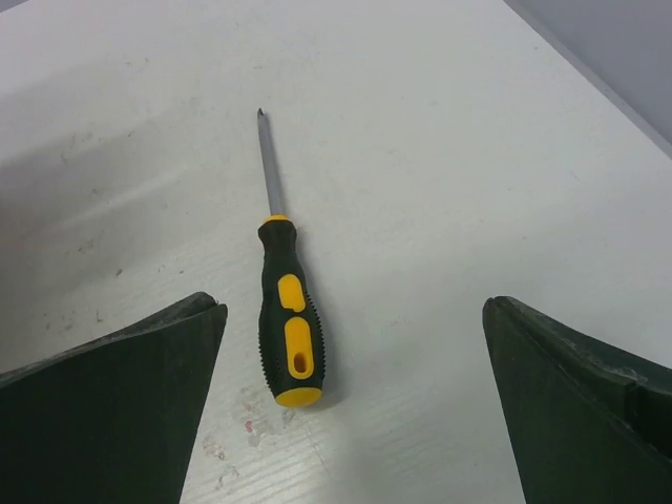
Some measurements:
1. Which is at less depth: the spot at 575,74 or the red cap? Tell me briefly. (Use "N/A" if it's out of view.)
N/A
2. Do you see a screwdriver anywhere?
Yes.
